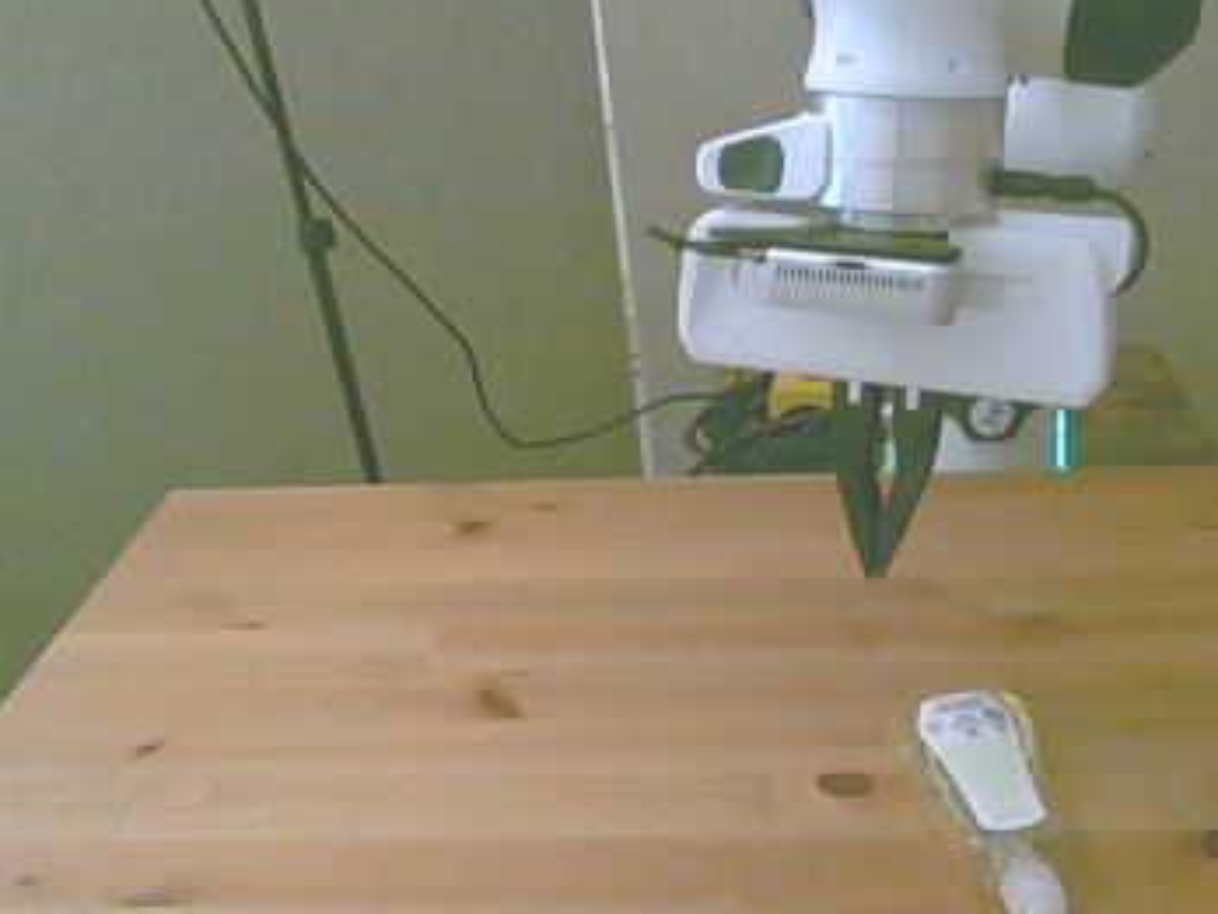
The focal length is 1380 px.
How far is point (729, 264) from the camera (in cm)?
63.4
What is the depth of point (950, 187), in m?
0.574
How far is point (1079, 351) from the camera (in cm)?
59.2
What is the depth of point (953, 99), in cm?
55.9
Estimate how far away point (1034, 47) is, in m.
0.629
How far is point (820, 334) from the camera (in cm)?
63.0
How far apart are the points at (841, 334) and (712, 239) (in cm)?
7.3
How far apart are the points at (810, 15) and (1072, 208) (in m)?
0.151
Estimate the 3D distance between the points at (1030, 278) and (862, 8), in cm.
13.0
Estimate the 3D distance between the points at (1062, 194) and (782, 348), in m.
0.142
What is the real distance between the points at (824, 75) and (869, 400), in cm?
14.5
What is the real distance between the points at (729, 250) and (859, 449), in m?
0.109
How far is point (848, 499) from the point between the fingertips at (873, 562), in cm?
3.8
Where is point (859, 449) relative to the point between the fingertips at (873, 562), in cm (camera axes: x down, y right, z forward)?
-5.2, -0.9, -3.0
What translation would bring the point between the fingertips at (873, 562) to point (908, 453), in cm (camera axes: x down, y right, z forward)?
-5.0, 1.4, -3.8
